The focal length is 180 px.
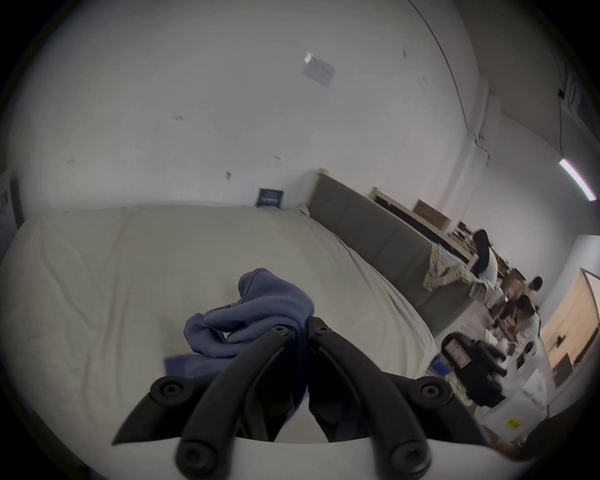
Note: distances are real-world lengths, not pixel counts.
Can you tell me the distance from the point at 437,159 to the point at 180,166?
341.8 centimetres

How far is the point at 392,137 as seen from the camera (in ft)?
4.616

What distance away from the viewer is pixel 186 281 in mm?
462

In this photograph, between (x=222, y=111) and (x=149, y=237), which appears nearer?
(x=149, y=237)

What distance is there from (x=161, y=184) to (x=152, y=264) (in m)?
0.526

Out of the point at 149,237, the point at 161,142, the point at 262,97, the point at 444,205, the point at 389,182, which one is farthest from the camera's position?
the point at 444,205

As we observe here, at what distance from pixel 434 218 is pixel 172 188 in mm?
3386

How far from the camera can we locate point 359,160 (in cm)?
137.5

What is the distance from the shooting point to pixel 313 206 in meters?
1.195

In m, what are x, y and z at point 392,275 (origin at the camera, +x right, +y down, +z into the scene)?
(0.422, 0.161, 0.743)

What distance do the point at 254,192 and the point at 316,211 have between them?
1.388 ft

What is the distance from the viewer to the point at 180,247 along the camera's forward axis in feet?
1.840

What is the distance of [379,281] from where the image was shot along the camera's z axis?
29.67 inches

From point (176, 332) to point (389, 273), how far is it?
0.837 m

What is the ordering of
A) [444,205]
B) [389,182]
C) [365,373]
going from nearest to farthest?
[365,373] < [389,182] < [444,205]

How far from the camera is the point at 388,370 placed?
1.362 ft

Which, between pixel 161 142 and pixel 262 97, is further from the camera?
pixel 262 97

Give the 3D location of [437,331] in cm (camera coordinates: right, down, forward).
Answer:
(58.5, 38.7, 54.4)

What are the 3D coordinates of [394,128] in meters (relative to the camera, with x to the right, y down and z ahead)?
(0.917, -1.085, 1.353)

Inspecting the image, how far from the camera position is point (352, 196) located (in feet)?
3.095

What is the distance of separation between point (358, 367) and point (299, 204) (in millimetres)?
1309

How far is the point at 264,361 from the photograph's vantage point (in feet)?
0.209

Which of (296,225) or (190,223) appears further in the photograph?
(296,225)
